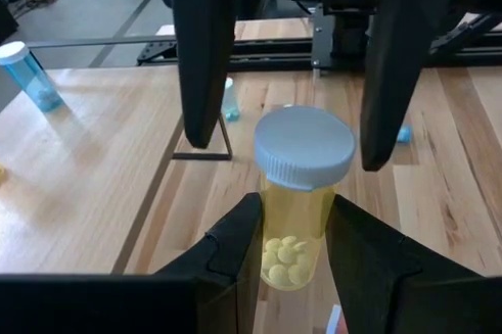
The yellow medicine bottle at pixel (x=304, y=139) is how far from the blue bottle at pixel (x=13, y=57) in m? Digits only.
0.30

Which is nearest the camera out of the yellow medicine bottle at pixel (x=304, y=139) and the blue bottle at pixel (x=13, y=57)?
yellow medicine bottle

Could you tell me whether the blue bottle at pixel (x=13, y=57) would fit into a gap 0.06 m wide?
Yes.

